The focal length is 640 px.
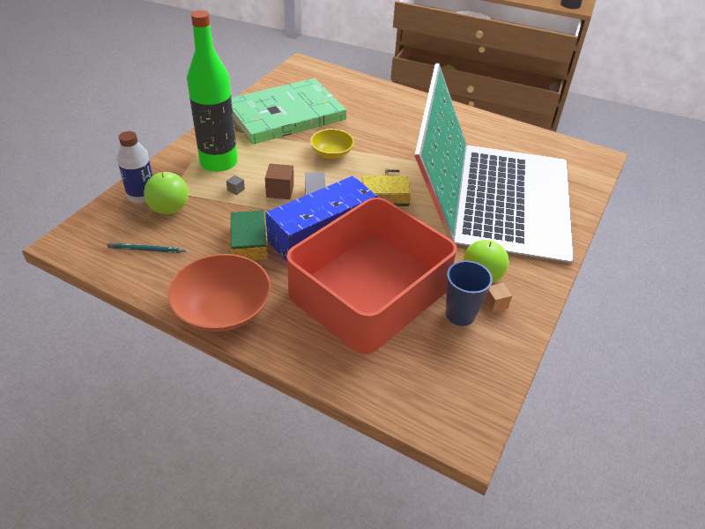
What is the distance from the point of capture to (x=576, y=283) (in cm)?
225.8

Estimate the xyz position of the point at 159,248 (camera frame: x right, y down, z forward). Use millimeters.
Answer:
(-332, -28, 1091)

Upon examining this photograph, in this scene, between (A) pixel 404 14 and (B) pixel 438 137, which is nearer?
(B) pixel 438 137

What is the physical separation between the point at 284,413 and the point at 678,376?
1.224 m

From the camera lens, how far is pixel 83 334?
2007 mm

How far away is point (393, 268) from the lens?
1.088m

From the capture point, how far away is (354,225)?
1088mm

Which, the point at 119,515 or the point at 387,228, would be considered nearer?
the point at 387,228

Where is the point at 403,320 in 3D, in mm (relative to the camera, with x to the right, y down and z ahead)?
(78, 86, 982)

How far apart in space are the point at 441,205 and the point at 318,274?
0.239 meters

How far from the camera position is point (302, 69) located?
1.578m

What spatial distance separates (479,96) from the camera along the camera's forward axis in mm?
2608

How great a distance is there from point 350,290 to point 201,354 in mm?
1059

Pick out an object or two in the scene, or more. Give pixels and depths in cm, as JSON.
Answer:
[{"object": "cup", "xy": [464, 301], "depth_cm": 95.6}, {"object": "bowl", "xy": [219, 292], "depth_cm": 103.1}, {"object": "bottle", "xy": [133, 167], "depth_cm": 113.1}, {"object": "sponge", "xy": [389, 188], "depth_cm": 119.9}]

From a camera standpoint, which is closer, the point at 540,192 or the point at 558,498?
the point at 540,192

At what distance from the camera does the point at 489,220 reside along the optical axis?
46.18 inches

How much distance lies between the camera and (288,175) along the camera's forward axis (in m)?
1.189

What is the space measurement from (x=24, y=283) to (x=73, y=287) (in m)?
0.170
